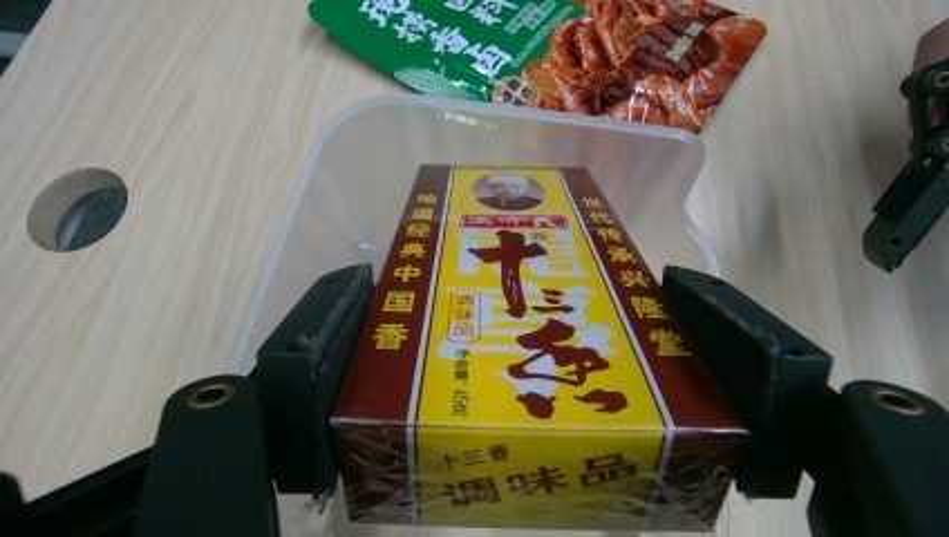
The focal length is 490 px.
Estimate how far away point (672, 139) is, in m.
0.158
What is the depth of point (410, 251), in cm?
11.4
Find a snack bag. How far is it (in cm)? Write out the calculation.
Location: (630, 61)
Endpoints: (374, 66), (744, 66)
Size in the image = 744 - 374 = 370 px
True size: about 21.4 cm
Distance from the camera = focal length * true size / size in the image = 490 * 21.4 / 370 = 28.3 cm
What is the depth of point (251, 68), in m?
0.286
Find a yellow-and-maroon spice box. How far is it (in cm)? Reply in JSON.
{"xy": [536, 412], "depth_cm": 7.1}
